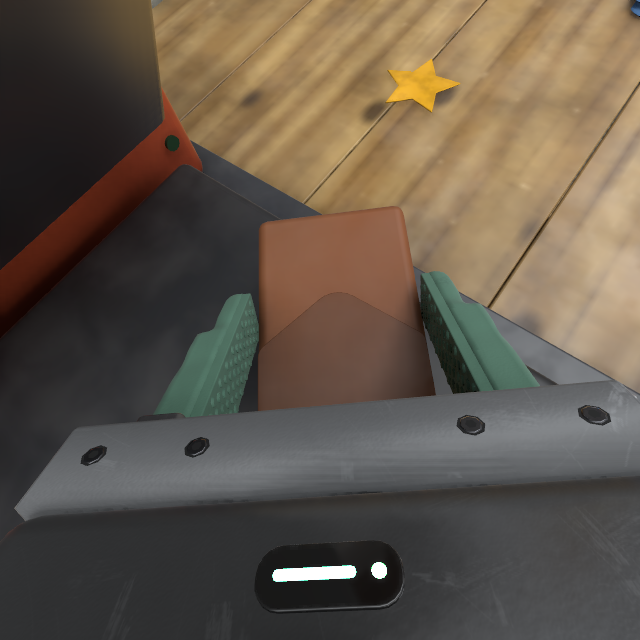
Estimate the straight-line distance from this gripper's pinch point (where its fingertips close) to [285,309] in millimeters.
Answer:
22

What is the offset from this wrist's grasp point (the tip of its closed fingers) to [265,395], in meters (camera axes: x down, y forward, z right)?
(0.036, -0.013, -0.028)

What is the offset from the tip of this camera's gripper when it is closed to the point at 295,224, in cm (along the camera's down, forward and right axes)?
(-3.8, 1.8, -1.9)

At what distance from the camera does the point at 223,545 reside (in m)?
0.055

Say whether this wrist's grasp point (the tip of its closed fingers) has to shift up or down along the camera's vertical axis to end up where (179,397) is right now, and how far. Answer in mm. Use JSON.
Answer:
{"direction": "down", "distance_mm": 28}

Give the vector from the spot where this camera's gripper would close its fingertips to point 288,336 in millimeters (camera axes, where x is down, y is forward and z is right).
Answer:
(14, -4, -20)

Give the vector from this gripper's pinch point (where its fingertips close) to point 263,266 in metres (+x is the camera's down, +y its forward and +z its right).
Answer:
(-0.017, 0.011, -0.033)

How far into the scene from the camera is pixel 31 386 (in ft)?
0.754

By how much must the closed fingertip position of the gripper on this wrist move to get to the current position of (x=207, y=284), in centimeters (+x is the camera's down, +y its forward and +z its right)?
(-1.5, 7.9, -7.8)

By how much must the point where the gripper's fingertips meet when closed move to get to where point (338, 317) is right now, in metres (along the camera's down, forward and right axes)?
(0.006, -0.004, 0.001)

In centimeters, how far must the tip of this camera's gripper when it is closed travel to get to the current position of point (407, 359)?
3.7

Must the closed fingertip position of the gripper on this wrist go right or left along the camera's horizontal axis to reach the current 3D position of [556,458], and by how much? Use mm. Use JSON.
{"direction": "right", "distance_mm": 30}

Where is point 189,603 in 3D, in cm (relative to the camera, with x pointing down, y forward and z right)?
(3.6, 4.9, -1.7)

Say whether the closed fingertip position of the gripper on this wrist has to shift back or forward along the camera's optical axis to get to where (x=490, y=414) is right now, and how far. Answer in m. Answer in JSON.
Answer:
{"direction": "back", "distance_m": 0.094}

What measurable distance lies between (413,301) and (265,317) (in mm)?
63

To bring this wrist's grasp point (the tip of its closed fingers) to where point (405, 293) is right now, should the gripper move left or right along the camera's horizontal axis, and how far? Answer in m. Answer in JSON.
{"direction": "right", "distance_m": 0.029}

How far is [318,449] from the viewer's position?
0.068 m

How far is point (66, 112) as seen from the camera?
165mm

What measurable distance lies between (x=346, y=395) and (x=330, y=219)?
83mm

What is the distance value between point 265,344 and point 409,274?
2.67 inches
